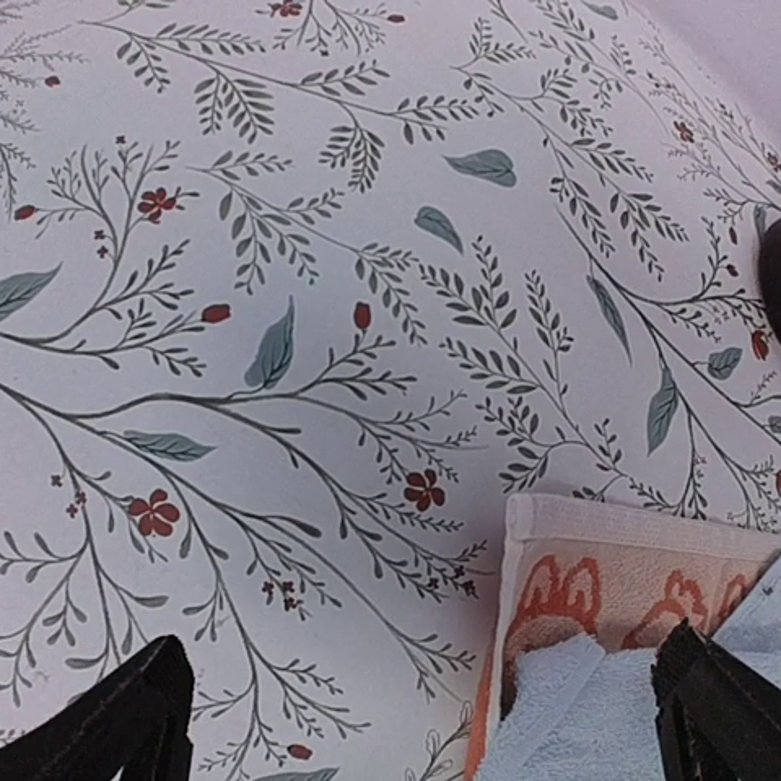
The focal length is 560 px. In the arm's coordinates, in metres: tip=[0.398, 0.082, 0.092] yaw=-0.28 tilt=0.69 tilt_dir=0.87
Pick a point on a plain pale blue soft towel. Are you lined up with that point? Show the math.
Plain pale blue soft towel: at (580, 724)
Spot straight below the gripper: (341, 592)
Error right in the image ≈ 0.079 m
Error up in the image ≈ -0.055 m
Image right, in the arm's axes = (cos(yaw), sin(yaw)) = (cos(-0.28), sin(-0.28)) = (0.961, -0.276)
Image up, in the arm's axes = (-sin(yaw), cos(yaw)) = (0.276, 0.961)
Move = error right * image right + error up * image up = 0.079 * (0.961, -0.276) + (-0.055) * (0.276, 0.961) = (0.061, -0.075) m
Target = tip + move = (0.398, 0.082) + (0.061, -0.075) = (0.459, 0.007) m
Length of the move = sqrt(0.061^2 + (-0.075)^2) = 0.097 m
Lined up (within 0.02 m)? 0.097 >= 0.02, so no
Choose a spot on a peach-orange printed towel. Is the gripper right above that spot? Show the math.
Peach-orange printed towel: at (612, 573)
Spot straight below the gripper: (341, 592)
Error right in the image ≈ 0.106 m
Error up in the image ≈ -0.003 m
Image right, in the arm's axes = (cos(yaw), sin(yaw)) = (cos(-0.28), sin(-0.28)) = (0.961, -0.276)
Image up, in the arm's axes = (-sin(yaw), cos(yaw)) = (0.276, 0.961)
Move = error right * image right + error up * image up = 0.106 * (0.961, -0.276) + (-0.003) * (0.276, 0.961) = (0.101, -0.032) m
Target = tip + move = (0.398, 0.082) + (0.101, -0.032) = (0.499, 0.050) m
Length of the move = sqrt(0.101^2 + (-0.032)^2) = 0.106 m
Lined up (within 0.02 m)? 0.106 >= 0.02, so no
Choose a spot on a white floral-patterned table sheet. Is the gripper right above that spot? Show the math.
White floral-patterned table sheet: at (272, 285)
Spot straight below the gripper: (341, 592)
Error right in the image ≈ -0.023 m
Error up in the image ≈ 0.103 m
Image right, in the arm's axes = (cos(yaw), sin(yaw)) = (cos(-0.28), sin(-0.28)) = (0.961, -0.276)
Image up, in the arm's axes = (-sin(yaw), cos(yaw)) = (0.276, 0.961)
Move = error right * image right + error up * image up = -0.023 * (0.961, -0.276) + 0.103 * (0.276, 0.961) = (0.006, 0.105) m
Target = tip + move = (0.398, 0.082) + (0.006, 0.105) = (0.404, 0.187) m
Length of the move = sqrt(0.006^2 + 0.105^2) = 0.105 m
Lined up (within 0.02 m)? 0.105 >= 0.02, so no
